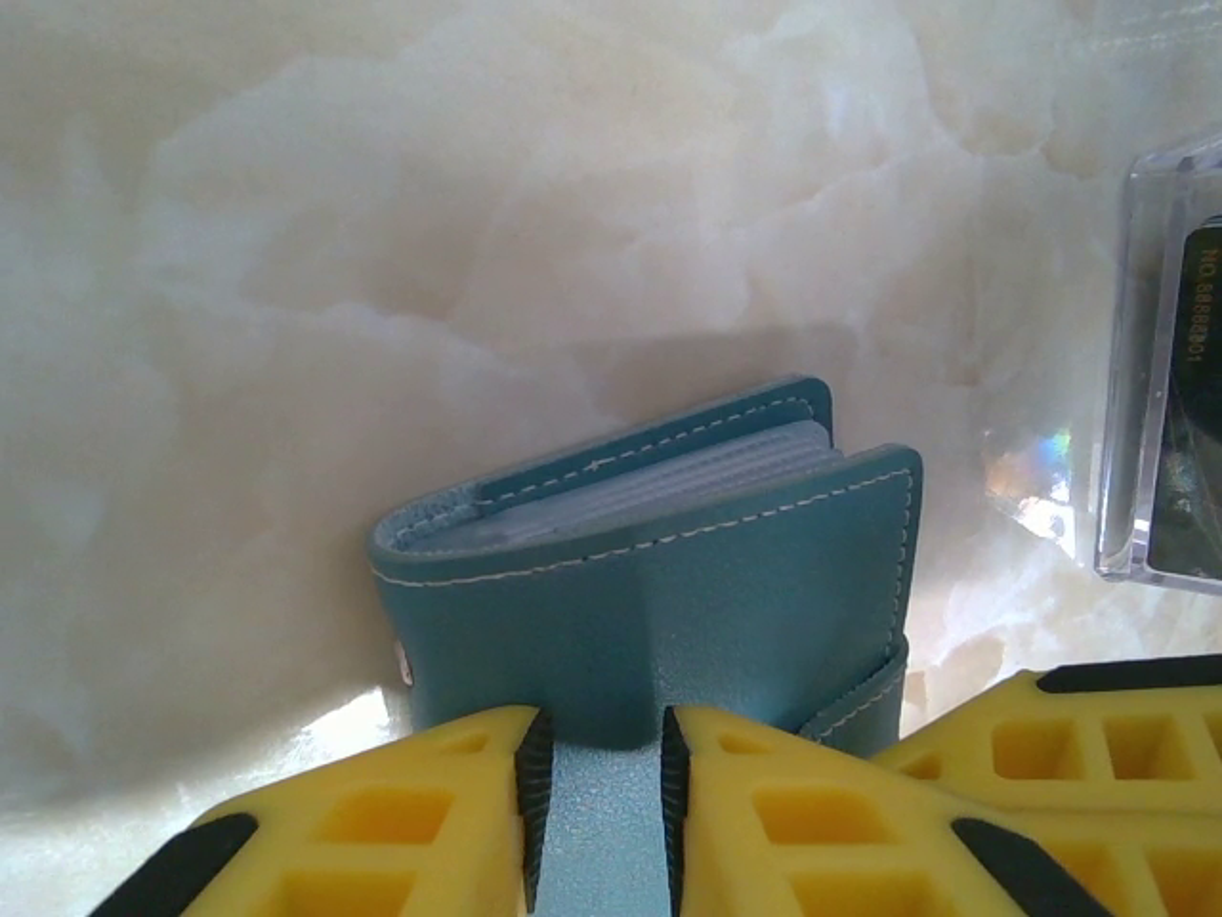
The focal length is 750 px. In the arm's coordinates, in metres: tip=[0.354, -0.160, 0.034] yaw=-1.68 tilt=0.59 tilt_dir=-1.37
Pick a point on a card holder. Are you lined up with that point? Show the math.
Card holder: at (650, 574)
Spot straight below the gripper: (603, 738)
Error right in the picture ~ 0.005 m
Error up in the picture ~ 0.022 m
Picture right, in the arm's axes = (cos(yaw), sin(yaw)) = (cos(-1.68), sin(-1.68)) = (-0.109, -0.994)
Picture up, in the arm's axes = (-sin(yaw), cos(yaw)) = (0.994, -0.109)
Move = error right * picture right + error up * picture up = 0.005 * (-0.109, -0.994) + 0.022 * (0.994, -0.109) = (0.021, -0.007) m
New position = tip + move = (0.354, -0.160) + (0.021, -0.007) = (0.375, -0.167) m
Distance to move = sqrt(0.021**2 + (-0.007)**2) = 0.022 m
Lined up (within 0.02 m)? 0.022 >= 0.02, so no
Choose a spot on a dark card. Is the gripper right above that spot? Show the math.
Dark card: at (1188, 383)
Spot straight below the gripper: (603, 738)
Error right in the picture ~ 0.157 m
Error up in the picture ~ 0.030 m
Picture right, in the arm's axes = (cos(yaw), sin(yaw)) = (cos(-1.68), sin(-1.68)) = (-0.109, -0.994)
Picture up, in the arm's axes = (-sin(yaw), cos(yaw)) = (0.994, -0.109)
Move = error right * picture right + error up * picture up = 0.157 * (-0.109, -0.994) + 0.030 * (0.994, -0.109) = (0.013, -0.159) m
New position = tip + move = (0.354, -0.160) + (0.013, -0.159) = (0.367, -0.319) m
Distance to move = sqrt(0.013**2 + (-0.159)**2) = 0.160 m
Lined up (within 0.02 m)? 0.160 >= 0.02, so no
